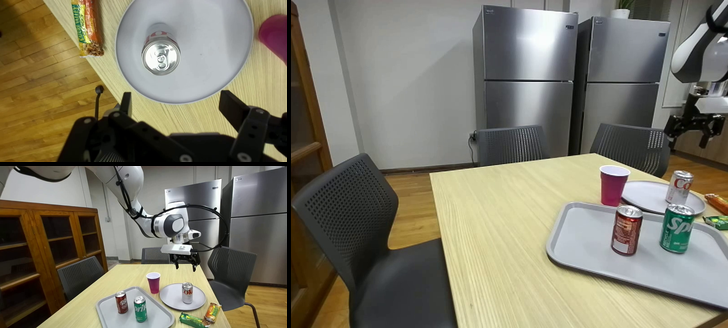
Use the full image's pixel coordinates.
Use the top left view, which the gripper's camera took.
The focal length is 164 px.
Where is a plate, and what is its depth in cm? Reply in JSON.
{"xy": [213, 58], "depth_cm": 33.9}
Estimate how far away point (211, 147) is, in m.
0.088
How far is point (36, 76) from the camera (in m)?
1.300
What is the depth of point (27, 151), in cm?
184.4
